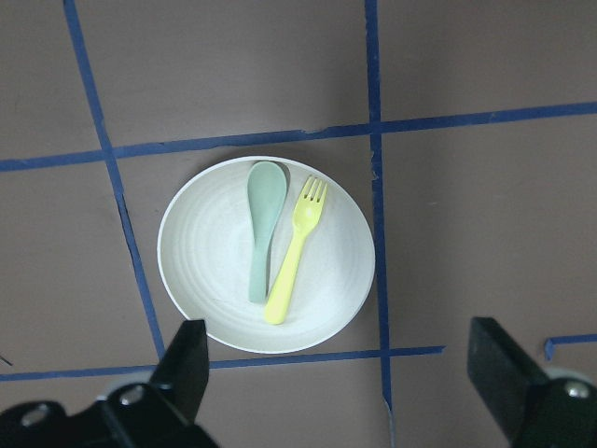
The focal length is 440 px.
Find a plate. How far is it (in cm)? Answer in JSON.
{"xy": [206, 231], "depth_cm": 41.0}
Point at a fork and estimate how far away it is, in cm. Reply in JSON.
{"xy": [310, 203], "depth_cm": 38.8}
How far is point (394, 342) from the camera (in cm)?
45.6
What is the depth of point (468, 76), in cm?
36.1
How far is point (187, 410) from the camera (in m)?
0.12
